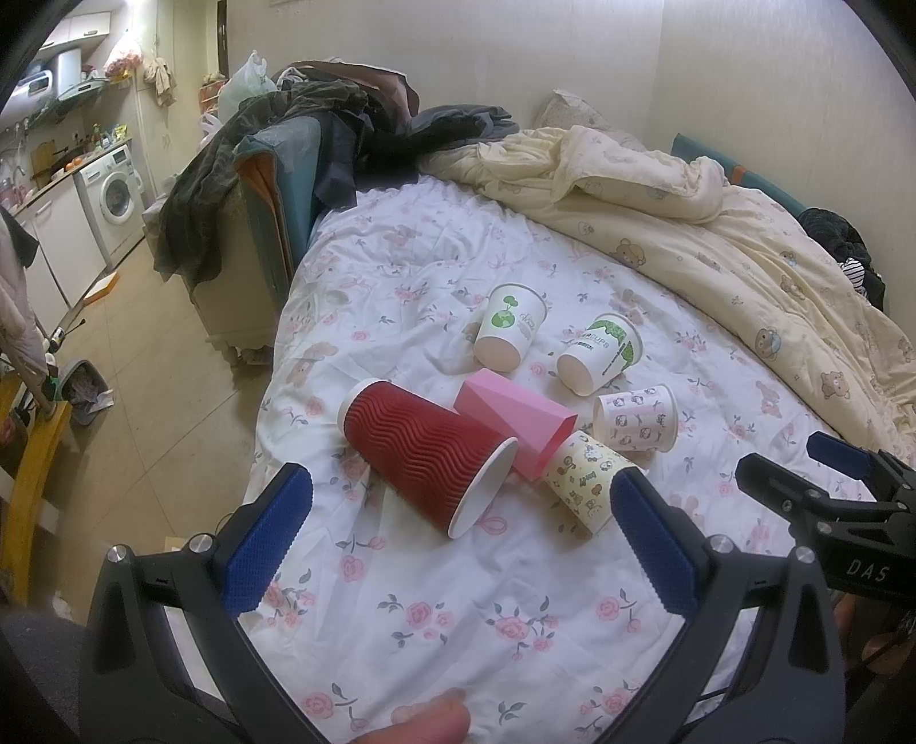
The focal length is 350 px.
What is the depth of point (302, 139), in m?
0.444
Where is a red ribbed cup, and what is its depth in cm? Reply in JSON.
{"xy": [443, 460], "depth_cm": 22.3}
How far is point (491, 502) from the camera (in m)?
0.280
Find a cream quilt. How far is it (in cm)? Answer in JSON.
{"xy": [723, 246], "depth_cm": 55.1}
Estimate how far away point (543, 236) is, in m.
0.613
